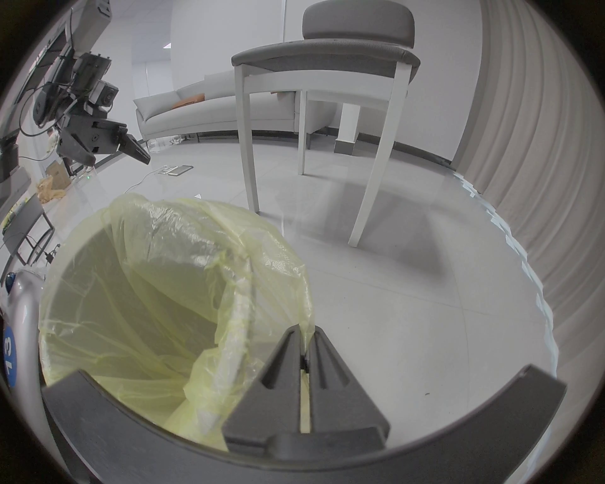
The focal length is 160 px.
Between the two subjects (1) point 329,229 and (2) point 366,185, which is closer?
(1) point 329,229

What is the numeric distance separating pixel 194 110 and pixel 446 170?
2.495 metres

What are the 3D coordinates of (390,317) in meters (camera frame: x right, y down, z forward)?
(0.185, 0.156, 0.300)

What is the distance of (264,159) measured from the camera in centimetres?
91.6

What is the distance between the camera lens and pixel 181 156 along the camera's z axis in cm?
105.3

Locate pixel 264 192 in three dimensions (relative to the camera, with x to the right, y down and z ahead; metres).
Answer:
(-0.150, -0.203, 0.628)

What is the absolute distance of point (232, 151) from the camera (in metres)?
1.063

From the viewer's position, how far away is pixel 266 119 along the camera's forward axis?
1.006m

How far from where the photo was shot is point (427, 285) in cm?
35.1

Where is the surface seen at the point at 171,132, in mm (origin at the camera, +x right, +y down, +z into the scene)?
(-1455, -1221, 1286)

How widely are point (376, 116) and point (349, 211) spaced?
150.6cm

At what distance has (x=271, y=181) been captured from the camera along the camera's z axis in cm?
69.6

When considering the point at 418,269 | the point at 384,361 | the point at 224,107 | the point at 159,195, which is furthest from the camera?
the point at 224,107

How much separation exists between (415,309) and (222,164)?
1.109 meters

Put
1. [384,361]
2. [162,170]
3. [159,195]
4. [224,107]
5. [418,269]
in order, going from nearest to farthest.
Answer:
[384,361], [418,269], [159,195], [162,170], [224,107]

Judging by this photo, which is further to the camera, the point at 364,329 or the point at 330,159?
the point at 330,159

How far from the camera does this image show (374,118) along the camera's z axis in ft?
4.350

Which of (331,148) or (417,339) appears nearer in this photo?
(417,339)

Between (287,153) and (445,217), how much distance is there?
38.89 inches

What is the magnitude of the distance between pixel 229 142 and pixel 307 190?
1.165 meters

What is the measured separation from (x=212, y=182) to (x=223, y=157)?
1.322 ft

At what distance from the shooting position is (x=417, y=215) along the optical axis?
0.580 meters

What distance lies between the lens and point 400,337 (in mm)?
267
